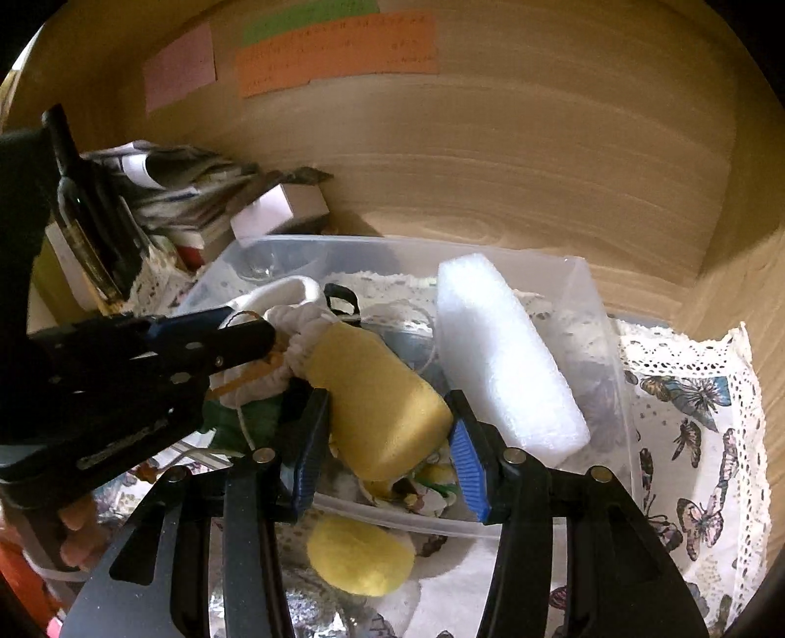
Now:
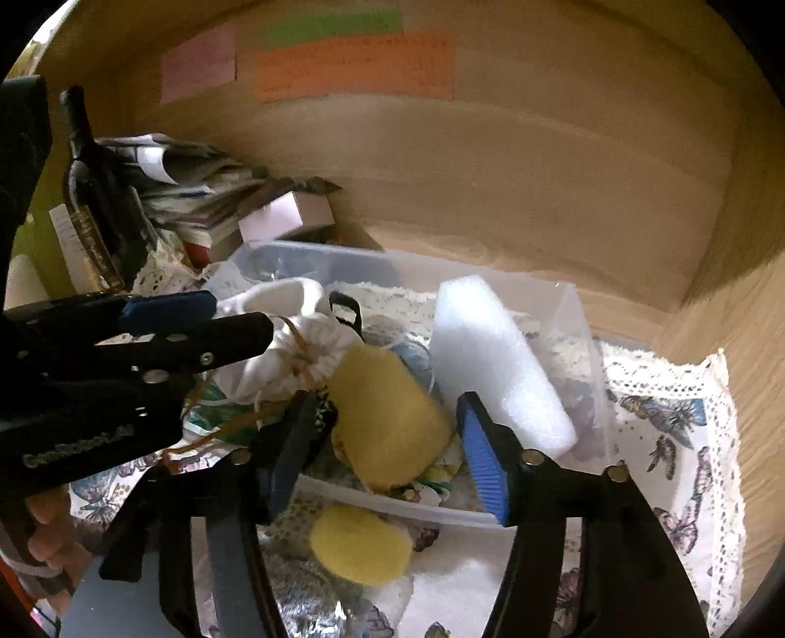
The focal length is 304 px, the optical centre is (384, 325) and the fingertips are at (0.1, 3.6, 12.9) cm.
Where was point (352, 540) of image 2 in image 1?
[350, 547]
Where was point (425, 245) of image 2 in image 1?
[425, 228]
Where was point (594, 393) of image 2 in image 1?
[612, 376]
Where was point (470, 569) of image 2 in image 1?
[481, 573]
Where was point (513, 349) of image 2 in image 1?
[519, 332]
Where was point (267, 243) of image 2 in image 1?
[259, 239]
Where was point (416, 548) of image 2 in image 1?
[422, 553]
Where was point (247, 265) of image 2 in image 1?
[240, 262]
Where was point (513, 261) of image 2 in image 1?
[518, 239]
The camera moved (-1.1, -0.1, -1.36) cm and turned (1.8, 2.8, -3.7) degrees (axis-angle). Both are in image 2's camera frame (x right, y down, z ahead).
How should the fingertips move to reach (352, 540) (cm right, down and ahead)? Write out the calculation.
Match in image 1: (350, 547)
Lens distortion: too large to triangulate
Depth ≈ 10.6 cm
Right of the camera ≈ -1.4 cm
Down from the camera ≈ 9.2 cm
From the fingertips = (right, down, depth) - fingertips = (-1.4, 9.2, 10.6) - (0.1, 3.6, 12.9) = (-1.5, 5.6, -2.3) cm
Would the fingertips close on that exact spot? no
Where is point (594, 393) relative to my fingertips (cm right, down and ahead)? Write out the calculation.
Match in image 1: (612, 376)
Lens distortion: too large to triangulate
Depth ≈ 13.0 cm
Right of the camera ≈ 11.1 cm
Down from the camera ≈ 3.6 cm
From the fingertips = (right, down, depth) - fingertips = (11.1, 3.6, 13.0) - (0.1, 3.6, 12.9) = (11.0, 0.0, 0.1) cm
Would the fingertips close on that exact spot? no
